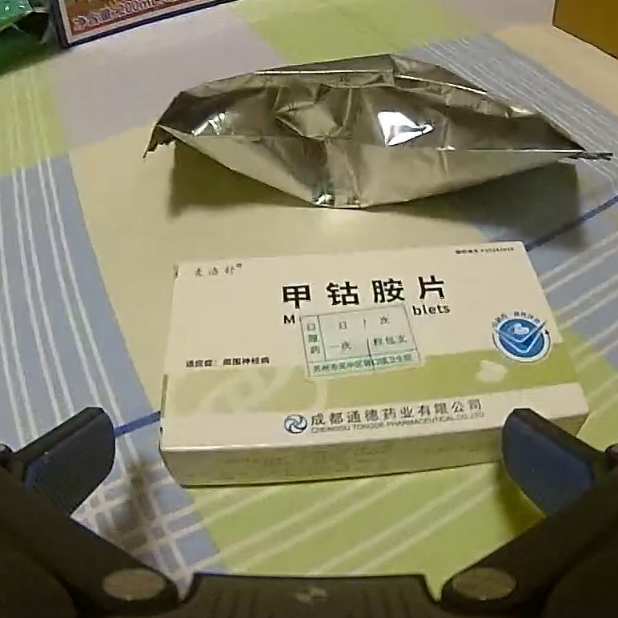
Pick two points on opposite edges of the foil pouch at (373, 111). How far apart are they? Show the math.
Actual size ~ 6.2 cm
Edge pixels: (366, 56), (386, 205)
Size in pixels = sqrt((386 - 366)**2 + (205 - 56)**2) = 150 px
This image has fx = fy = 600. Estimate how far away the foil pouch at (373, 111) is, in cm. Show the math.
Depth = focal length * actual size / size in pixels = 600 * 6.2 / 150 = 24.8 cm
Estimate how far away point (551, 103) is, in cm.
32.1
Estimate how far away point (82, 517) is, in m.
0.158
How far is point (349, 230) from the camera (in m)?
0.245
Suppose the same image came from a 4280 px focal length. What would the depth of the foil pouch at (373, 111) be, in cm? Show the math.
Depth = focal length * actual size / size in pixels = 4280 * 6.2 / 150 = 176.9 cm
